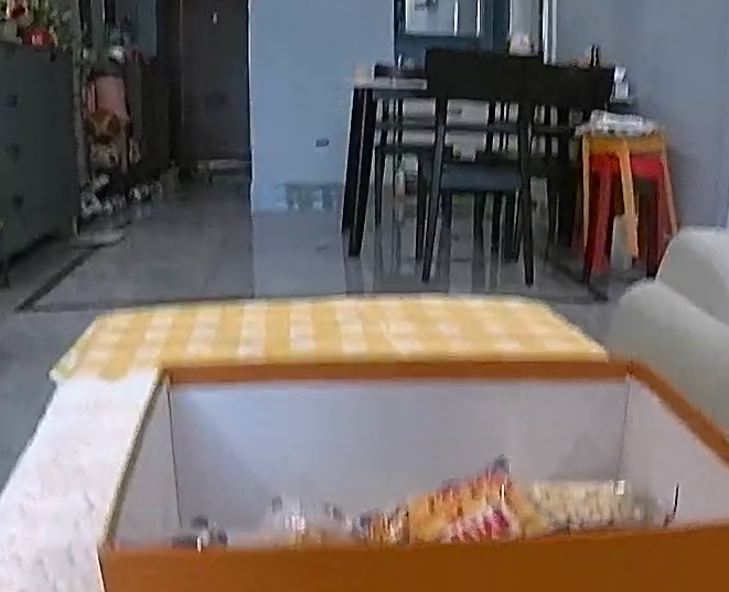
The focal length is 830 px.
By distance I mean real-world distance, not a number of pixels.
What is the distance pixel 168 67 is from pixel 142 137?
2.150ft

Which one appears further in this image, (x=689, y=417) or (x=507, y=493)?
(x=689, y=417)

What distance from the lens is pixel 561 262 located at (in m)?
3.322

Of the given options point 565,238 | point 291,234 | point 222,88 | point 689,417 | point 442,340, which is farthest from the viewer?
point 222,88

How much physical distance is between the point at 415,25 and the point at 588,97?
2589 millimetres

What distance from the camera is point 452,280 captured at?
309.1 centimetres

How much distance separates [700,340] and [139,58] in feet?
17.520

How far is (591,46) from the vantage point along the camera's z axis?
379.7 centimetres

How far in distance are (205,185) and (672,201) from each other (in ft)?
12.261

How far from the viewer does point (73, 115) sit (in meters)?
3.893

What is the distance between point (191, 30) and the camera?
5.900 metres

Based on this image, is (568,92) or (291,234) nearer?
(568,92)

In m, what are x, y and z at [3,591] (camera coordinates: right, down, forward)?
(-0.210, 0.165, 0.422)

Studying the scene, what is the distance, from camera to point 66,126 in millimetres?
3769

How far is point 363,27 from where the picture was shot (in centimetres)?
504.8

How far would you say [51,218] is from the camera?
11.764 ft

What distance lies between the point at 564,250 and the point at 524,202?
22.58 inches

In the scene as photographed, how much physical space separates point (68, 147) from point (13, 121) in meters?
0.808

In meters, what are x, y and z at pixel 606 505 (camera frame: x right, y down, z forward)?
(0.134, 0.112, 0.430)

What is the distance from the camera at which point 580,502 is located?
43.2cm

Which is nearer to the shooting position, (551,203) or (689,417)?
(689,417)

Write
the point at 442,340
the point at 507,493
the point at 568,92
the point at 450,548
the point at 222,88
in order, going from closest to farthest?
1. the point at 450,548
2. the point at 507,493
3. the point at 442,340
4. the point at 568,92
5. the point at 222,88

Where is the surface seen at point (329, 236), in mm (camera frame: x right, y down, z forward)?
(-171, -294, 4043)
